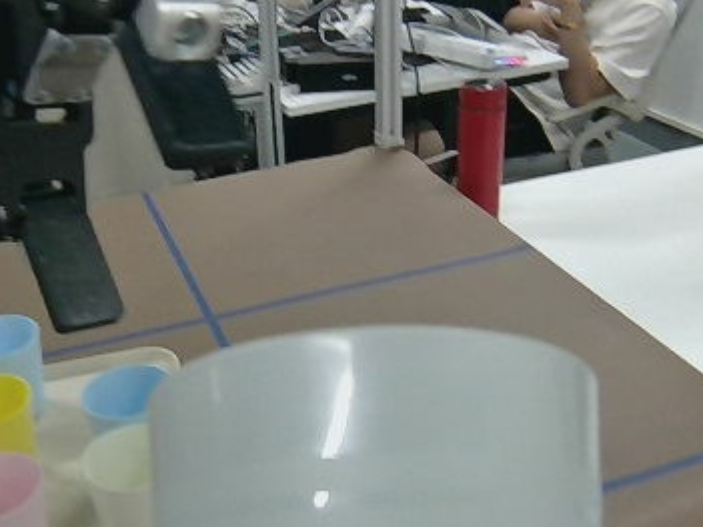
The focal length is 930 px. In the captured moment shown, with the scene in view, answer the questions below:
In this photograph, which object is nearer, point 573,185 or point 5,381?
point 5,381

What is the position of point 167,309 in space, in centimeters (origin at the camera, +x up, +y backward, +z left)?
(-5.2, -102.6, 20.6)

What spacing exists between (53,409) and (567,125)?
6.241ft

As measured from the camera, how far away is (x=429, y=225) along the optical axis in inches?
47.09

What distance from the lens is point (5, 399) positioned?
0.762 m

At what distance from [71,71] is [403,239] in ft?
2.874

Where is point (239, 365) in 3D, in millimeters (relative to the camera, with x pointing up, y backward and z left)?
(-15, -132, 16)

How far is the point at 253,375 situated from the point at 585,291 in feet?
3.071

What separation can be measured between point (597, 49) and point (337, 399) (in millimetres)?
2435

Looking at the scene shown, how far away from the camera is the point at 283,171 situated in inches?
54.37

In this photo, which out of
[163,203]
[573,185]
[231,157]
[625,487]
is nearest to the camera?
[231,157]

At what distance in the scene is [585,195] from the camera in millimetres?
1509

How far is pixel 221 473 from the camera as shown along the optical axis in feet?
0.422

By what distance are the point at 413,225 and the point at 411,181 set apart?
0.480 feet

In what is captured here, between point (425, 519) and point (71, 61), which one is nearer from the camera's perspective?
point (425, 519)

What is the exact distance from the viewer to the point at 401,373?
0.127 metres

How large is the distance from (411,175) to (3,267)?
0.578 meters

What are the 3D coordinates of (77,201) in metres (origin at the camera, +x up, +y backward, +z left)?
(0.024, -0.355, 0.106)

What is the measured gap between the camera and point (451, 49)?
7.407 feet

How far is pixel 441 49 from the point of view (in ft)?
7.446

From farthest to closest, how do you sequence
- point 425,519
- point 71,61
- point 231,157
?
point 231,157, point 71,61, point 425,519

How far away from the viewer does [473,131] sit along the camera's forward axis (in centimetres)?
132.1
